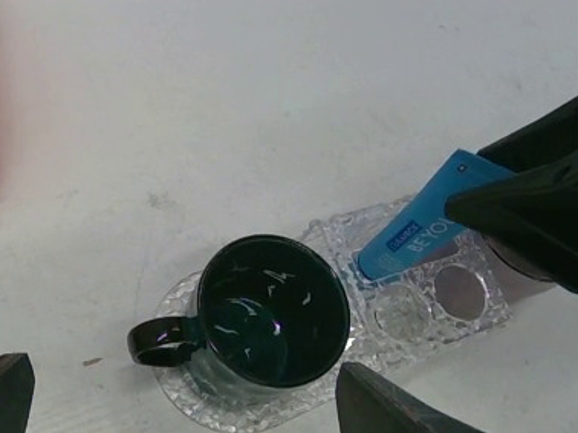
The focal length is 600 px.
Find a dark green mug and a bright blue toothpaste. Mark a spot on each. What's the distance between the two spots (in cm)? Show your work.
Dark green mug: at (263, 328), depth ≈ 39.9 cm
Bright blue toothpaste: at (421, 228), depth ≈ 35.1 cm
Offset across the image ≈ 10.6 cm
Depth offset = 39.9 - 35.1 = 4.8 cm
Distance = √(offset across the image² + depth offset²) = √(10.6² + 4.8²) = 11.6 cm
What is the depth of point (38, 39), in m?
0.47
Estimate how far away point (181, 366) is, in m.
0.39
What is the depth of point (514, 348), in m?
0.46
